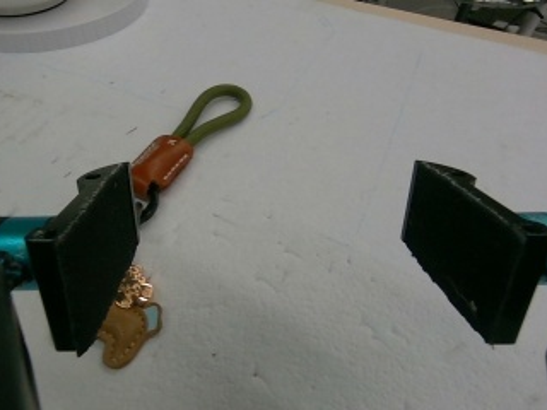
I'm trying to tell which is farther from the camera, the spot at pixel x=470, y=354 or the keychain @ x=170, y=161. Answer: The keychain @ x=170, y=161 is the more distant one.
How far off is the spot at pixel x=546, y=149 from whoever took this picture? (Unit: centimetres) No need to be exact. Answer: Approximately 23 cm.
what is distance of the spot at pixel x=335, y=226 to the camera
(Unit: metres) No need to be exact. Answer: Its depth is about 0.18 m.
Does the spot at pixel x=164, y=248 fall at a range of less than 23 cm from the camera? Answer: yes
